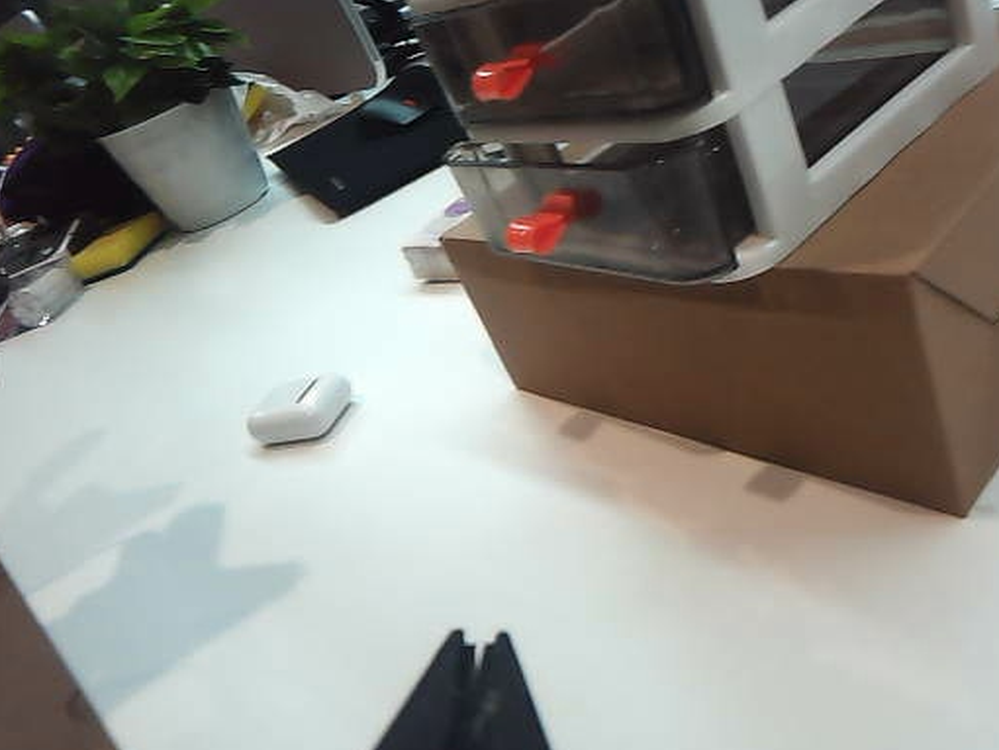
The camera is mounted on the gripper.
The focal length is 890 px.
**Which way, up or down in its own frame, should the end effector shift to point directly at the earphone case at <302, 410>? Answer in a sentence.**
To aim directly at the earphone case at <302, 410>, the end effector must shift, in its own frame, down.

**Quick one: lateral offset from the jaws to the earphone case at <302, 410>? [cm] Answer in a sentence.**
Laterally, the earphone case at <302, 410> lies away from the gripper tips by 14.3 cm to the left.

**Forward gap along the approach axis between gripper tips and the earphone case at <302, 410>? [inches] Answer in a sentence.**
Counting only the direction the gripper points, the earphone case at <302, 410> is ahead of the jaw tips by 12.9 in.

